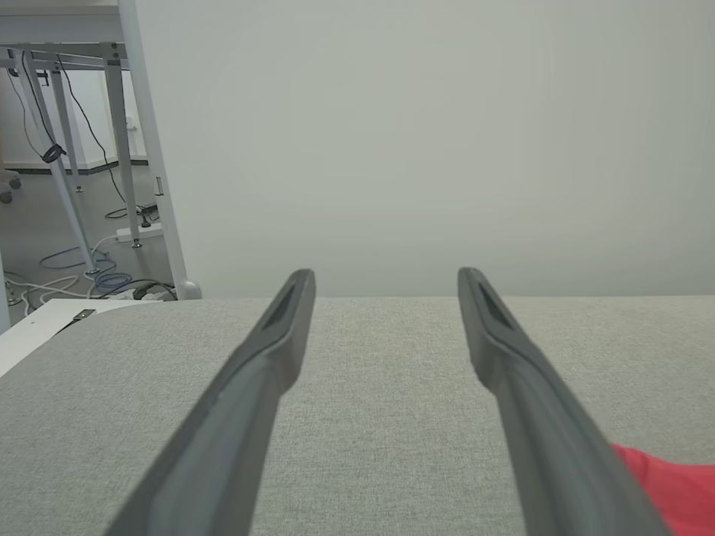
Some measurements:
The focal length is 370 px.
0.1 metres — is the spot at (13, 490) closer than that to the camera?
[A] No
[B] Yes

A

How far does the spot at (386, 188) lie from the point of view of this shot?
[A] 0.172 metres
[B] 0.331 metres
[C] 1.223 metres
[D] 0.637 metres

D

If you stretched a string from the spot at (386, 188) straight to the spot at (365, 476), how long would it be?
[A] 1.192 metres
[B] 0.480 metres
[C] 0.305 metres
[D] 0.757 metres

B

